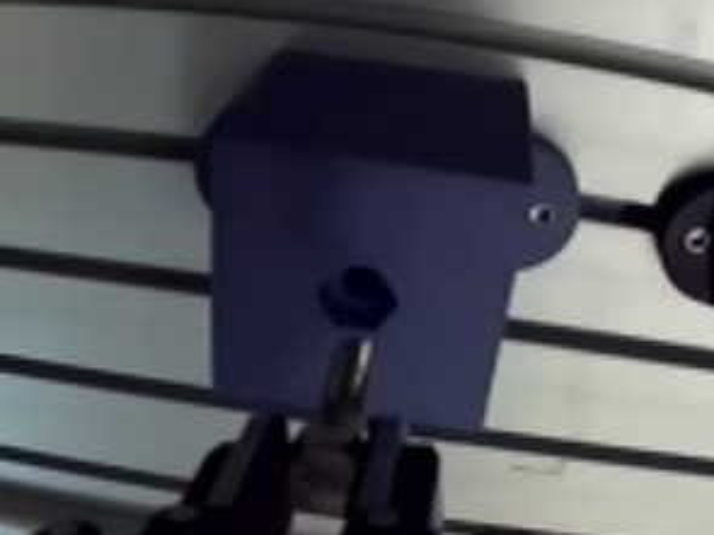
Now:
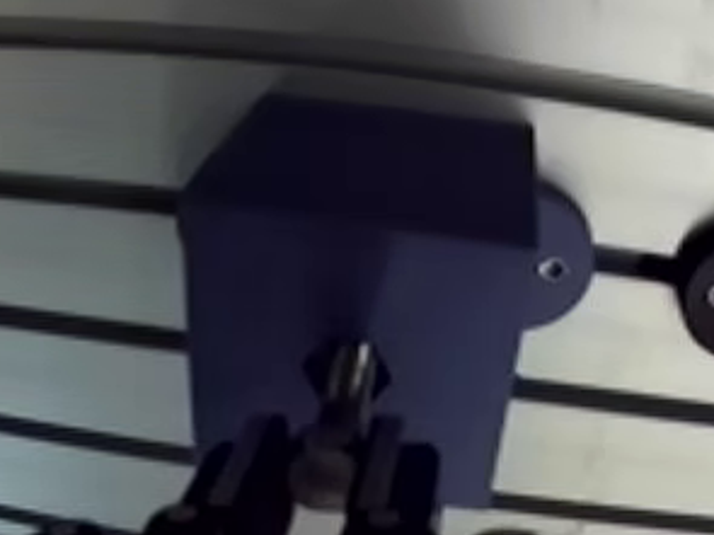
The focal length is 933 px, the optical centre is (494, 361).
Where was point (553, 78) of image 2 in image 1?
[544, 39]
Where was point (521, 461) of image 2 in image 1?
[510, 399]
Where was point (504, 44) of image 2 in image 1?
[501, 8]
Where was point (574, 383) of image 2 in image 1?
[561, 325]
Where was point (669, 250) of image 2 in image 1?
[649, 199]
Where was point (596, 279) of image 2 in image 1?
[581, 225]
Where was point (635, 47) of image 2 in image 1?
[621, 12]
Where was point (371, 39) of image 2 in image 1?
[380, 1]
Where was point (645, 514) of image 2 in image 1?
[624, 452]
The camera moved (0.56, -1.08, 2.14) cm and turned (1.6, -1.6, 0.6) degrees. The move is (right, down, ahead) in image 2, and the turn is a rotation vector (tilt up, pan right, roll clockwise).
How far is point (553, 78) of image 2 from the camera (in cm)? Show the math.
In image 1: (544, 39)
Lens distortion: too large to triangulate
Estimated depth ≈ 24.1 cm
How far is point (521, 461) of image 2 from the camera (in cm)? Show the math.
In image 1: (510, 399)
Lens distortion: small
With the camera's turn undone = (510, 399) rotated by (-1.6, 1.6, -0.6) degrees = (537, 425)
Disparity in y = 425 - 461 = -36 px
Pixels from centre = 425 - 361 = 64 px
Depth = (focal length × move down - pixels from centre × move ahead) / disparity = (933 × (-1.08) - 64 × 2.14) / (-36) = (-1007.64 - 136.96) / (-36) = -1144.6 / (-36) = 31.8 cm
